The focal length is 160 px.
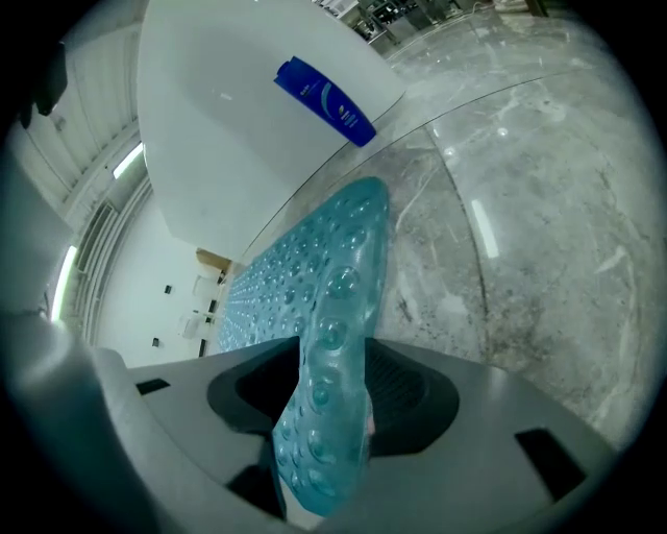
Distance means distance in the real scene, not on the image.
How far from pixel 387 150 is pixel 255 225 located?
61.2 centimetres

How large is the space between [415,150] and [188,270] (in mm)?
3970

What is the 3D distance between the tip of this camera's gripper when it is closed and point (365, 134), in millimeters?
284

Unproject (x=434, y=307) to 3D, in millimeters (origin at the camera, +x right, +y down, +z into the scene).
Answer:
(58, 25, 80)

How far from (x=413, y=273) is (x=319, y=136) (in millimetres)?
341

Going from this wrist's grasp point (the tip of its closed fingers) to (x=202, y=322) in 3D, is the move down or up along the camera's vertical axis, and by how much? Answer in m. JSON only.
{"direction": "down", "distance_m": 1.104}

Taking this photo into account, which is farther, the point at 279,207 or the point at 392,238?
the point at 279,207

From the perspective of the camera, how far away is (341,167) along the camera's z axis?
25.9 cm

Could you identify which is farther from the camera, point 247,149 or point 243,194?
point 243,194

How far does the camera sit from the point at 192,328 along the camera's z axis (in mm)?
2041

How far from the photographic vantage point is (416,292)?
0.092 meters

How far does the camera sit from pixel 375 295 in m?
0.118

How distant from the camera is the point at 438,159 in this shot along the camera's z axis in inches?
4.24

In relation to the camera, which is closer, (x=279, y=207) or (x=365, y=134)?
(x=365, y=134)

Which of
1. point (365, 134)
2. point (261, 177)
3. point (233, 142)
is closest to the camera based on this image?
point (365, 134)

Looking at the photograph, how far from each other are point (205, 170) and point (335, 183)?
0.449 meters

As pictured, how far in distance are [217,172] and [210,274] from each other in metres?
3.462

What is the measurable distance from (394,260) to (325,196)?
19.3cm

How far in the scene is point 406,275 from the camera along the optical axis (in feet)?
0.330

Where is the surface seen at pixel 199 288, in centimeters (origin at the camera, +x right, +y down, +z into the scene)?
(-233.4, 44.0, 224.2)

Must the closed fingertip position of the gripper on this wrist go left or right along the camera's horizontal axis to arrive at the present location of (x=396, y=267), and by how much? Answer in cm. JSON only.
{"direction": "right", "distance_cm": 5.3}

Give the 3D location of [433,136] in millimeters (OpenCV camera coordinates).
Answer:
(102, -130, 119)

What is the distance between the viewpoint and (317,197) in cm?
28.8

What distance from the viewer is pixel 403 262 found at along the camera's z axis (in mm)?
106

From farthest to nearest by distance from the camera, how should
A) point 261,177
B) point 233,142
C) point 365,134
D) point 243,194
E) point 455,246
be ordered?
point 243,194 → point 261,177 → point 233,142 → point 365,134 → point 455,246

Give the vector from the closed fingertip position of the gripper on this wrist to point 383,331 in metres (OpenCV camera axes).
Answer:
(0.045, -0.001, 0.005)

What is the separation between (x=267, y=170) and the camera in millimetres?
376
